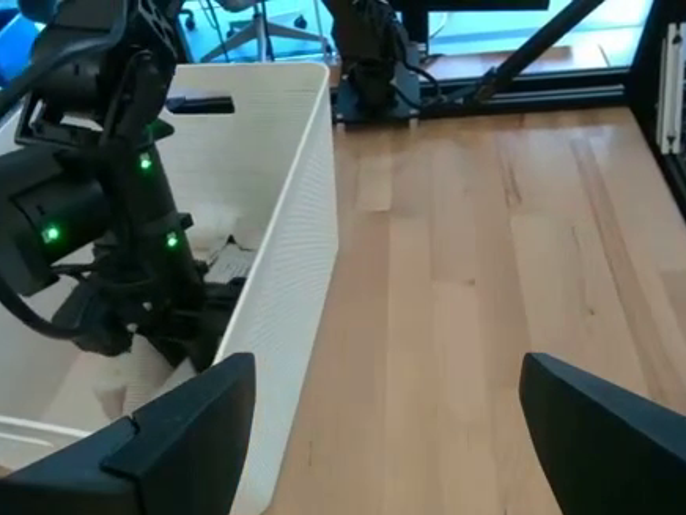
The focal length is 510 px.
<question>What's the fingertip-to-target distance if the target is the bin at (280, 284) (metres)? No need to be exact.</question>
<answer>0.28</answer>
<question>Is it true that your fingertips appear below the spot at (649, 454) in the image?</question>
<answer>no</answer>
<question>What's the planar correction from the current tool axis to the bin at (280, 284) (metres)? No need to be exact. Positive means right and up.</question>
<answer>[-0.05, -0.07]</answer>
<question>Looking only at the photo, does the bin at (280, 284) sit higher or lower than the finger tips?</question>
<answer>higher</answer>
